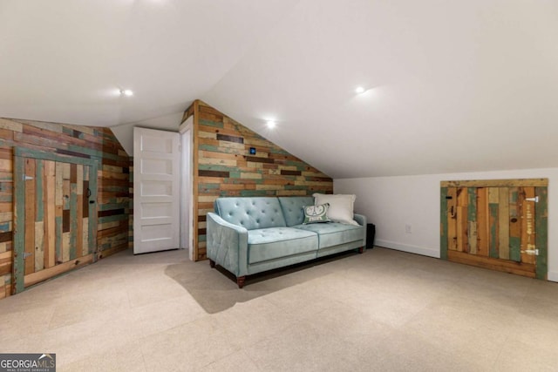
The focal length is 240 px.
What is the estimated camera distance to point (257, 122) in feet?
11.8

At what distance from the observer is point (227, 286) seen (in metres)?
2.49

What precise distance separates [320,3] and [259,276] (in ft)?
8.65

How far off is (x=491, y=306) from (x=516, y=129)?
1640mm

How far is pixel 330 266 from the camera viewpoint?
3166 millimetres

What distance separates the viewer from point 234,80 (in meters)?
2.74

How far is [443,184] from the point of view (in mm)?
3486

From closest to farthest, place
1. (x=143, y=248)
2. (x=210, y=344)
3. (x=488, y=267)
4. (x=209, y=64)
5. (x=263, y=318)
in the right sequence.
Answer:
(x=210, y=344) < (x=263, y=318) < (x=209, y=64) < (x=488, y=267) < (x=143, y=248)

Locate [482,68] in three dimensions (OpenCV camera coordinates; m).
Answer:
(1.51, -0.87, 1.77)

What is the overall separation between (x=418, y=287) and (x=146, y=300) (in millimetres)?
2671

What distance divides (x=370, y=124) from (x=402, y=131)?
14.6 inches

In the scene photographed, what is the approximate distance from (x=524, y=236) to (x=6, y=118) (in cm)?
557

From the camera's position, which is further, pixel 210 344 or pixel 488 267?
pixel 488 267

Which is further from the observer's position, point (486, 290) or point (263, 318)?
point (486, 290)

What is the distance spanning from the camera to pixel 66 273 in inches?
110

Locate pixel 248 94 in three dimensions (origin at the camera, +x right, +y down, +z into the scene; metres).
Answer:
(-0.37, -1.13, 2.95)

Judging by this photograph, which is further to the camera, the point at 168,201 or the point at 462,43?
the point at 168,201

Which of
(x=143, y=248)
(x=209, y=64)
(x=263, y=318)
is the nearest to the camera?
(x=263, y=318)

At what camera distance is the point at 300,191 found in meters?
4.53

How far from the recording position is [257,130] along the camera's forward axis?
3.85 meters

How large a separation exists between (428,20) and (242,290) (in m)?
2.66

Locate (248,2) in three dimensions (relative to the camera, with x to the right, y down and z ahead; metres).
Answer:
(-0.21, -1.22, 1.59)

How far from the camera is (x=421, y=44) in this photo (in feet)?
5.70
